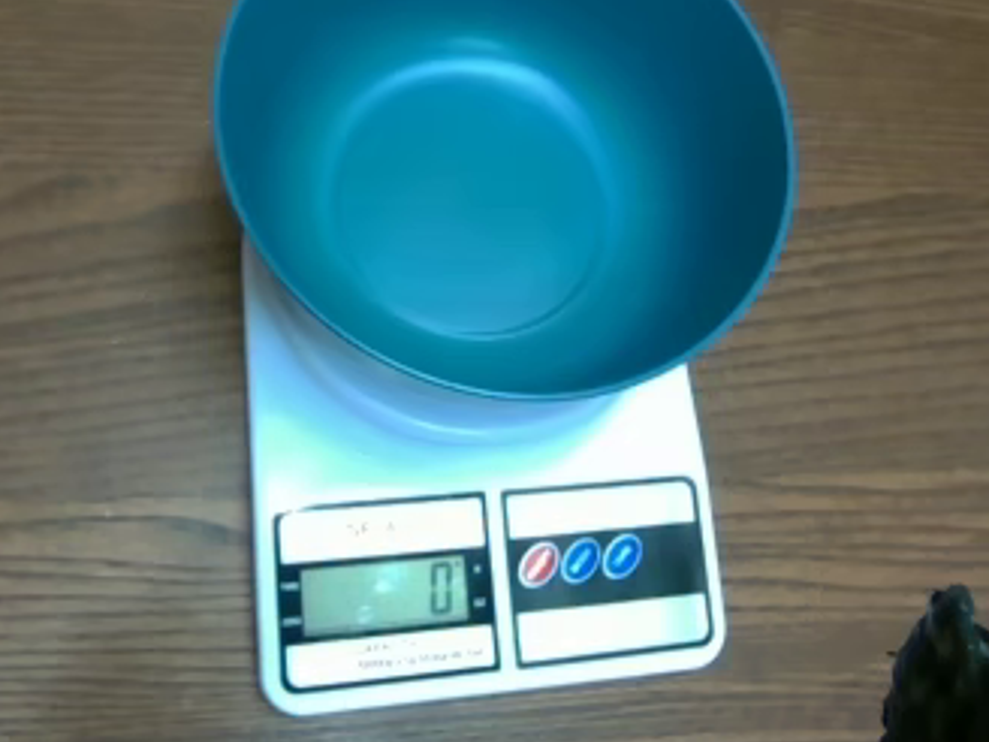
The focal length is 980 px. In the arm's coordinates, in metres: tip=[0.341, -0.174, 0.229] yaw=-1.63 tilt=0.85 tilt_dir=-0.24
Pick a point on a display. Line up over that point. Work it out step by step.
Display: at (393, 595)
Going straight down, the gripper lands at: (299, 687)
Error right in the image ~ 0.027 m
Error up in the image ~ 0.027 m
Image right, in the arm's axes = (cos(yaw), sin(yaw)) = (cos(-1.63), sin(-1.63)) = (-0.059, -0.998)
Image up, in the arm's axes = (-sin(yaw), cos(yaw)) = (0.998, -0.059)
Move = error right * image right + error up * image up = 0.027 * (-0.059, -0.998) + 0.027 * (0.998, -0.059) = (0.025, -0.029) m
Goal = tip + move = (0.341, -0.174) + (0.025, -0.029) = (0.366, -0.203) m
Length of the move = sqrt(0.025**2 + (-0.029)**2) = 0.038 m
Already lined up (within 0.02 m)? 0.038 >= 0.02, so no
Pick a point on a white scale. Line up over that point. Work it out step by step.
White scale: at (486, 544)
Going straight down, the gripper lands at: (299, 687)
Error right in the image ~ 0.057 m
Error up in the image ~ 0.043 m
Image right, in the arm's axes = (cos(yaw), sin(yaw)) = (cos(-1.63), sin(-1.63)) = (-0.059, -0.998)
Image up, in the arm's axes = (-sin(yaw), cos(yaw)) = (0.998, -0.059)
Move = error right * image right + error up * image up = 0.057 * (-0.059, -0.998) + 0.043 * (0.998, -0.059) = (0.040, -0.059) m
Goal = tip + move = (0.341, -0.174) + (0.040, -0.059) = (0.381, -0.233) m
Length of the move = sqrt(0.040**2 + (-0.059)**2) = 0.071 m
Already lined up (within 0.02 m)? 0.071 >= 0.02, so no
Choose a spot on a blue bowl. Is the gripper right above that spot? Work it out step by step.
Blue bowl: at (508, 119)
Going straight down, the gripper lands at: (299, 687)
Error right in the image ~ 0.058 m
Error up in the image ~ 0.185 m
Image right, in the arm's axes = (cos(yaw), sin(yaw)) = (cos(-1.63), sin(-1.63)) = (-0.059, -0.998)
Image up, in the arm's axes = (-sin(yaw), cos(yaw)) = (0.998, -0.059)
Move = error right * image right + error up * image up = 0.058 * (-0.059, -0.998) + 0.185 * (0.998, -0.059) = (0.181, -0.069) m
Goal = tip + move = (0.341, -0.174) + (0.181, -0.069) = (0.522, -0.243) m
Length of the move = sqrt(0.181**2 + (-0.069)**2) = 0.194 m
Lined up (within 0.02 m)? 0.194 >= 0.02, so no
